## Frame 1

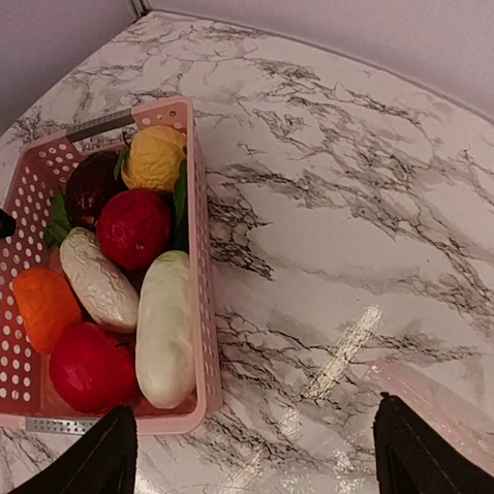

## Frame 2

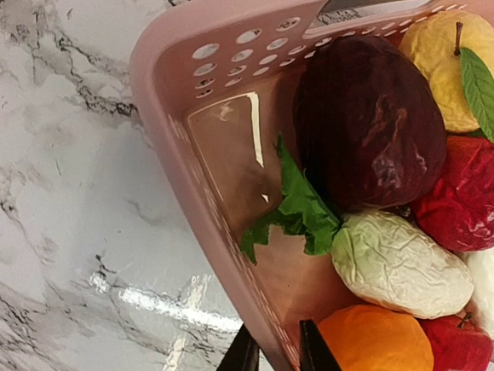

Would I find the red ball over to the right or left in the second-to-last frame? left
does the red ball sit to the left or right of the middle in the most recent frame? right
